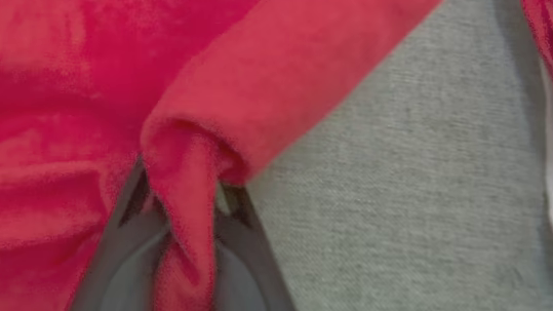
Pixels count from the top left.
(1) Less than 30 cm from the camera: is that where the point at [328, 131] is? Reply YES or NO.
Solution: YES
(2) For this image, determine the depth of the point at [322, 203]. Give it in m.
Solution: 0.124 m
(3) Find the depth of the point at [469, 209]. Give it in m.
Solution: 0.130 m
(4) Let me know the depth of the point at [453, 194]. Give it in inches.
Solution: 5.2 in
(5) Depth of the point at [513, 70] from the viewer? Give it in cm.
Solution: 15.0 cm
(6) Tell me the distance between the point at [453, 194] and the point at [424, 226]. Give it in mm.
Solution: 12 mm
